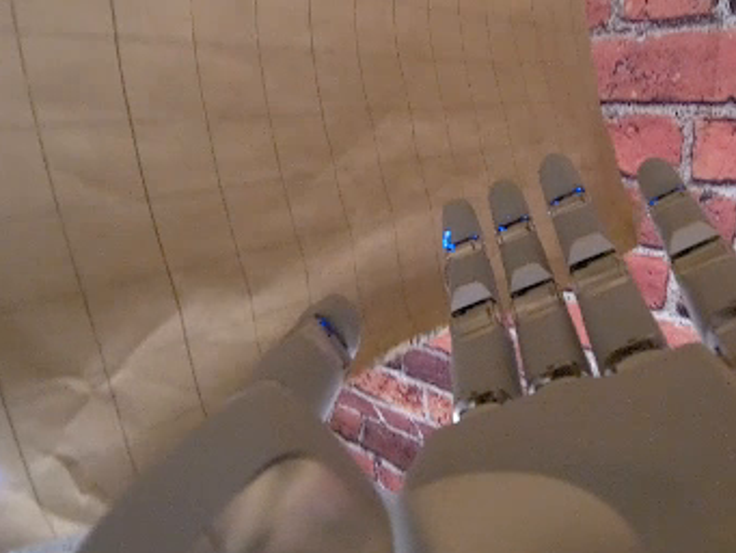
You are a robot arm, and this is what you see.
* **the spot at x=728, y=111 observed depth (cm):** 37
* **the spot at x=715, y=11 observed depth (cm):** 36
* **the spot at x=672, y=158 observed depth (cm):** 42
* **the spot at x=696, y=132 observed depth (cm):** 40
